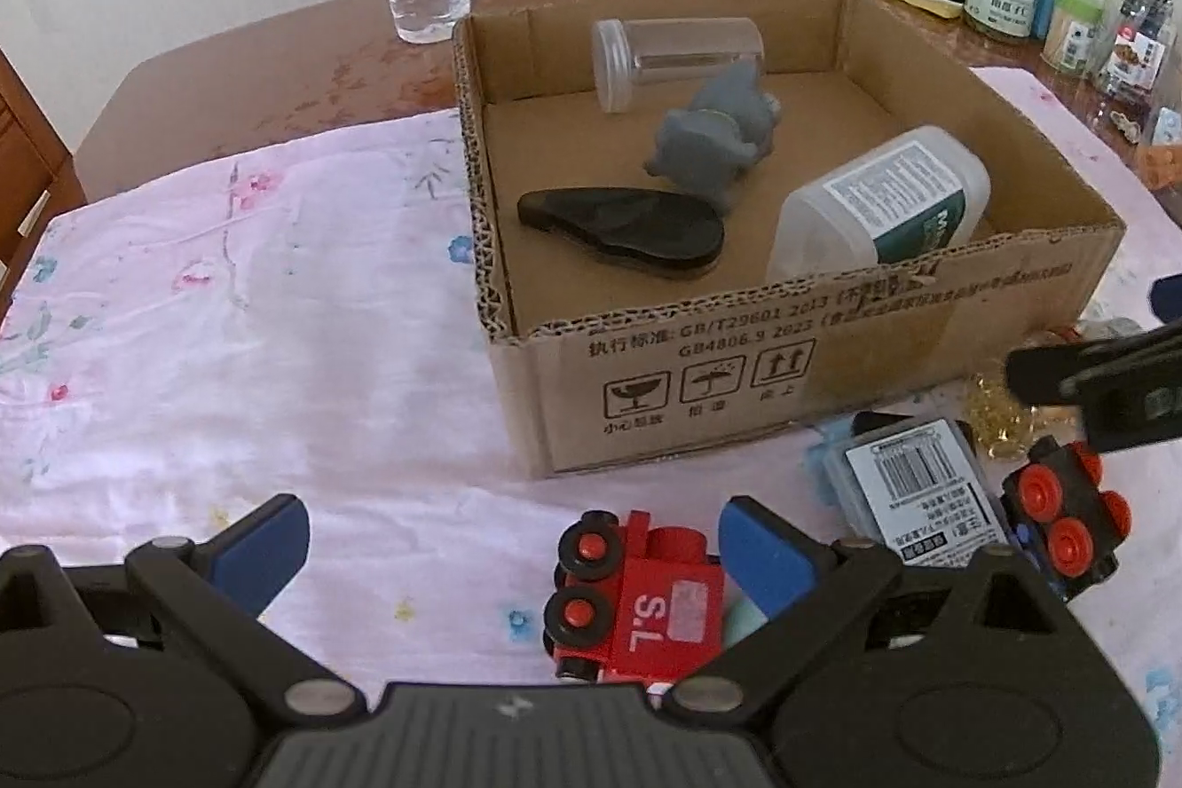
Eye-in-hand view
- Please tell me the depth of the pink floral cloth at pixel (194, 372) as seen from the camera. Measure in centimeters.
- Roughly 27.1 centimeters.
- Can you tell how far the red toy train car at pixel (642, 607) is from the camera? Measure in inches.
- Looks like 6.6 inches.
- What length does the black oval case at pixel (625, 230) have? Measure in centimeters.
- Roughly 8.6 centimeters at its longest.
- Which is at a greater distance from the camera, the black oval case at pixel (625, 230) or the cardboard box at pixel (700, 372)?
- the black oval case
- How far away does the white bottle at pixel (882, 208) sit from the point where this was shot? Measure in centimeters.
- About 18.9 centimeters from the camera.
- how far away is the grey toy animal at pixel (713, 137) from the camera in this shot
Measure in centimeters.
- Estimated at 25.2 centimeters.
